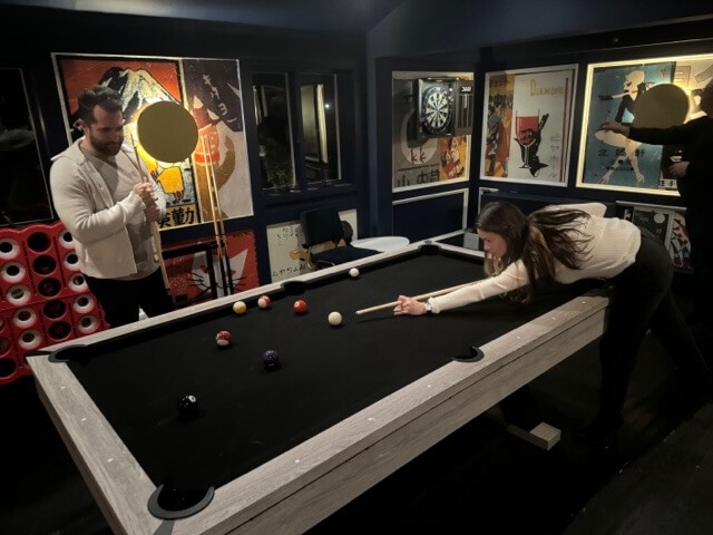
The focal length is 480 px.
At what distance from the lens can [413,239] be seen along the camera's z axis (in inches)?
217

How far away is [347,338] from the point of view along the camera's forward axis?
1932mm

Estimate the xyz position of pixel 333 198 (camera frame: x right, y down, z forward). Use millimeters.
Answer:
(-226, -678, 4789)

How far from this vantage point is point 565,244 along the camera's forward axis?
2.01 meters

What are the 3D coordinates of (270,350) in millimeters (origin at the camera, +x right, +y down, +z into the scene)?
(-324, 311, 1814)

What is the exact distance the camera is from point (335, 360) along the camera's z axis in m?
1.75

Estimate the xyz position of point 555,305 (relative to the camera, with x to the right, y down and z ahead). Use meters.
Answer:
(0.89, 0.17, 2.16)

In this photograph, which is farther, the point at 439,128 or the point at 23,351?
the point at 439,128

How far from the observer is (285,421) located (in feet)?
4.59

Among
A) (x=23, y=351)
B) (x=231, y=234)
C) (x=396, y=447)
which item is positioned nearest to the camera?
(x=396, y=447)

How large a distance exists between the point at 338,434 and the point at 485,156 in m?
4.88

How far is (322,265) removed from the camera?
13.5 ft

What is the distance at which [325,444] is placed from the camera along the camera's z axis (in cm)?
127

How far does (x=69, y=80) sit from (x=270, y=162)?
178cm

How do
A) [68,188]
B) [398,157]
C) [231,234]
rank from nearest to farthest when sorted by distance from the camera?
[68,188] → [231,234] → [398,157]

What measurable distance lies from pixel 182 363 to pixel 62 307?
2.04 meters

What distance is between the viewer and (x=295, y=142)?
177 inches

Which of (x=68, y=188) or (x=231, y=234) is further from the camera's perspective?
(x=231, y=234)

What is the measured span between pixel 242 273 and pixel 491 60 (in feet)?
11.5

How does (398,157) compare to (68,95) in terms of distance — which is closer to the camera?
(68,95)

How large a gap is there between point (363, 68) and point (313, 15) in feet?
2.50

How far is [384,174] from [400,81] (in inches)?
37.7

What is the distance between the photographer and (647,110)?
3.58 meters
